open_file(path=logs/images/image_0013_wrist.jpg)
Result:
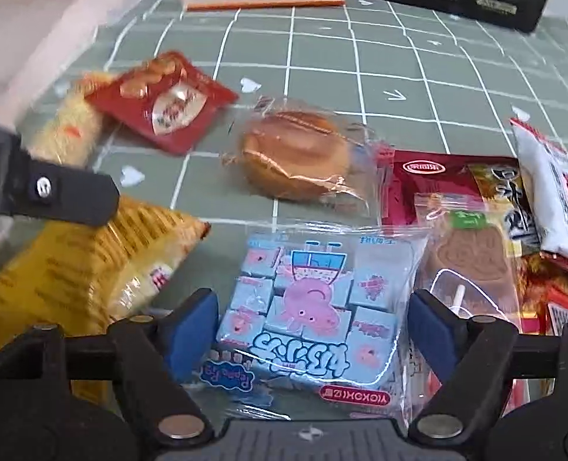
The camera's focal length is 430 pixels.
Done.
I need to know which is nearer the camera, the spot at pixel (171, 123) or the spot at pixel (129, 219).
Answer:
spot at pixel (129, 219)
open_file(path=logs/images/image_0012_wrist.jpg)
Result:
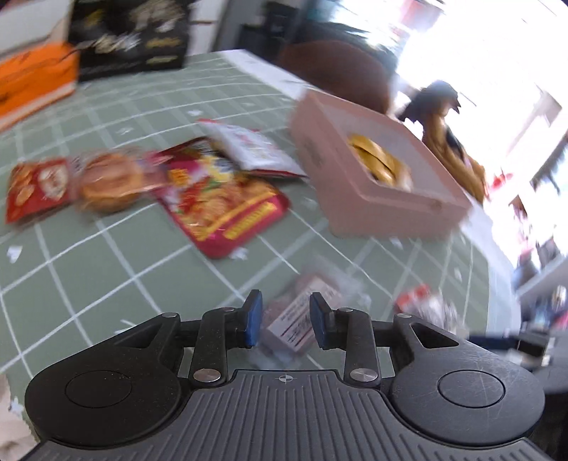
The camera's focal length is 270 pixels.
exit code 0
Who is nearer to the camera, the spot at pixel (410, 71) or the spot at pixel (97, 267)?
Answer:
spot at pixel (97, 267)
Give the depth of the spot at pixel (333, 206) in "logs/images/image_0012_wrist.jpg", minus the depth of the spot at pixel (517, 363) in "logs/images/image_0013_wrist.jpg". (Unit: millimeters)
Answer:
165
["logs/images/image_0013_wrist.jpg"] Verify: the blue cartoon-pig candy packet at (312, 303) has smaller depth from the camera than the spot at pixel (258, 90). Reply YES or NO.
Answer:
YES
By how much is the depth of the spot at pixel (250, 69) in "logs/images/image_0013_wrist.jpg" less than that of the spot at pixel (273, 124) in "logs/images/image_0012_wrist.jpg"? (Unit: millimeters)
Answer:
63
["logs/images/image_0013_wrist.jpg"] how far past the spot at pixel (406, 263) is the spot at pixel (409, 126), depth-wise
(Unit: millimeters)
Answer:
96
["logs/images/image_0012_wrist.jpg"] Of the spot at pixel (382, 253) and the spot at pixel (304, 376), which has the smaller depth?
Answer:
spot at pixel (304, 376)
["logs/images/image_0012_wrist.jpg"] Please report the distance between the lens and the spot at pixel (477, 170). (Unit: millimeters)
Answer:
1722
